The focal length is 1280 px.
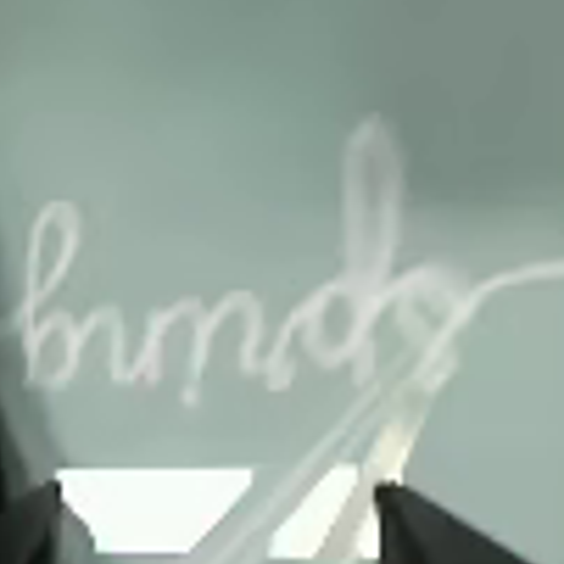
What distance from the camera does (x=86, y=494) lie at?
0.280m

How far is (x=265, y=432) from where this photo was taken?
0.248m

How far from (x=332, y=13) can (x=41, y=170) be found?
7.1cm

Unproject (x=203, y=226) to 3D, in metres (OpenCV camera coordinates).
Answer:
(-0.014, -0.010, 0.231)

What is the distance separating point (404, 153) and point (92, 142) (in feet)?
0.202

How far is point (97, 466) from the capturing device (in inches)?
10.80

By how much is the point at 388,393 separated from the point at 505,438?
22 mm

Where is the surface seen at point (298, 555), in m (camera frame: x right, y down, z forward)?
(0.003, 0.055, 0.259)

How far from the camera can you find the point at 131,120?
22.8 cm

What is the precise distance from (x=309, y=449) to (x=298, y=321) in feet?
0.093

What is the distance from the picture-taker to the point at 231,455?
255mm

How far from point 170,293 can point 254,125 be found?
0.042m

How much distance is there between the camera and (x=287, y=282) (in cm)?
22.9

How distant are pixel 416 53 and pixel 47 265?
0.094 m

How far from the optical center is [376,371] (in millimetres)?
229

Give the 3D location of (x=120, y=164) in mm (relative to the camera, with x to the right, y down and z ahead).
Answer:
(-30, -22, 234)

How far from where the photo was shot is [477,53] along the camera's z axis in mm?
193

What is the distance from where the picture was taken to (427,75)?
0.651 feet
